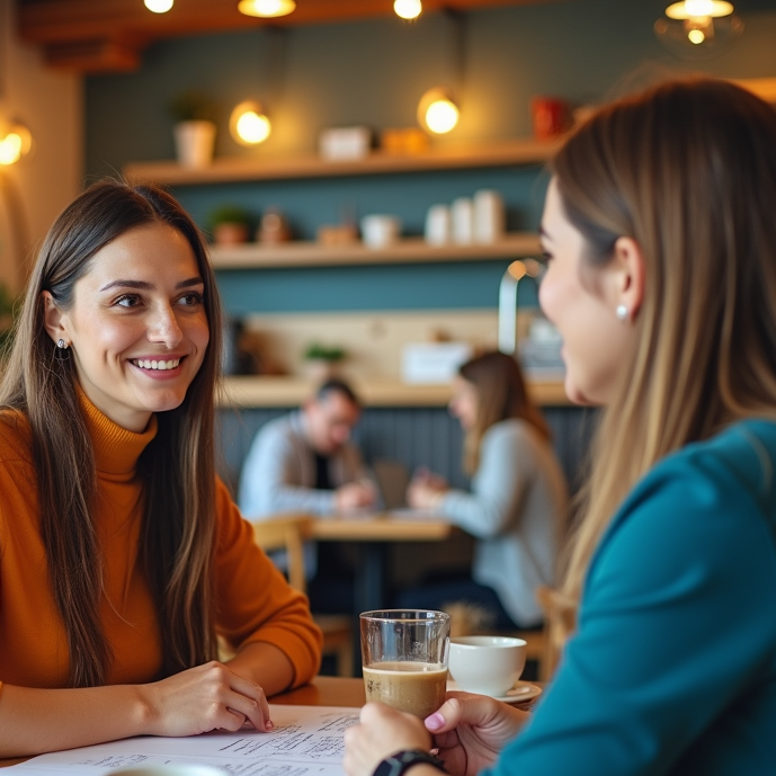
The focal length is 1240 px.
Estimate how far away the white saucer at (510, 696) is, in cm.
152.1
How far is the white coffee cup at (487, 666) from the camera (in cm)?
148.5
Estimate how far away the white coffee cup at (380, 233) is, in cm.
634.0
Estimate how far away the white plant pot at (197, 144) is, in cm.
664.8
